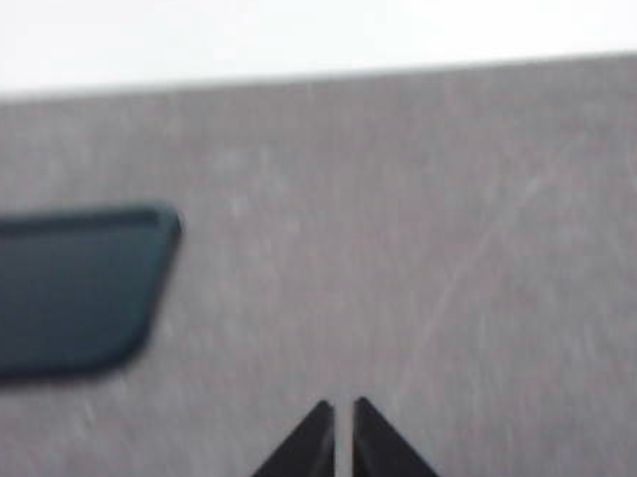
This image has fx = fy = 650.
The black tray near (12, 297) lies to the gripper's left.
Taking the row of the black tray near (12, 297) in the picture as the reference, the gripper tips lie below it.
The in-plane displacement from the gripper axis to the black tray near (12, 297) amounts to 0.190 m left and 0.082 m down.
